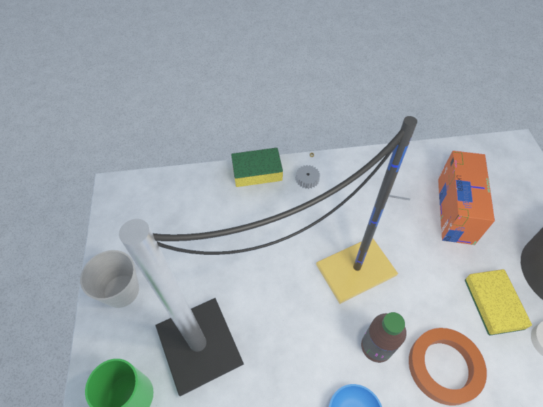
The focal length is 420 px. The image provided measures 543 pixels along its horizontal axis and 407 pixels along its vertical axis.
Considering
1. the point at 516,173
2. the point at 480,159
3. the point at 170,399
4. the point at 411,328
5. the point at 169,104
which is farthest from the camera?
the point at 169,104

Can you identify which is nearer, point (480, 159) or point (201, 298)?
point (201, 298)

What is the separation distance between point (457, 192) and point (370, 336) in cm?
32.1

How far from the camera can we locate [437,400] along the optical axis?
651 mm

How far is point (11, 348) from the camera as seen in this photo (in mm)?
1576

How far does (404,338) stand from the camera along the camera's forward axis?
2.038 feet

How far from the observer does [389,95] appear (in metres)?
2.31

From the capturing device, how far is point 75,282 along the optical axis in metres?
1.72

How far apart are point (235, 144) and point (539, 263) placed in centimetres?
159.7

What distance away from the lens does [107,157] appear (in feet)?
6.85

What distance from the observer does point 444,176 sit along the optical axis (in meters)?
0.86

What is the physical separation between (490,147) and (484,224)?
0.924 ft

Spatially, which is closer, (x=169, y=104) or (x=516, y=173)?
(x=516, y=173)

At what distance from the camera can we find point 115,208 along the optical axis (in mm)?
869

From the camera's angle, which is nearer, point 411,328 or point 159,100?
point 411,328

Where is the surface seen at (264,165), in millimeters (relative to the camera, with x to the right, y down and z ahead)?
(-15, -80, 880)

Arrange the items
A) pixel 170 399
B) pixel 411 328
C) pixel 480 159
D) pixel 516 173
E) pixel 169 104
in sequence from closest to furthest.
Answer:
pixel 170 399, pixel 411 328, pixel 480 159, pixel 516 173, pixel 169 104

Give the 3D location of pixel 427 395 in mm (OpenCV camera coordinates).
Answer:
(246, 302, 659)

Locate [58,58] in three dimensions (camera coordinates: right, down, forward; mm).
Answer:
(-1284, -871, 2524)

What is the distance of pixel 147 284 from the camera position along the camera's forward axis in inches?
30.49

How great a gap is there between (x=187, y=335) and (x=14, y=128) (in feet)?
6.87

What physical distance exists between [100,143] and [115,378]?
5.587 ft

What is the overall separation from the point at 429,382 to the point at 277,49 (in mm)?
2254
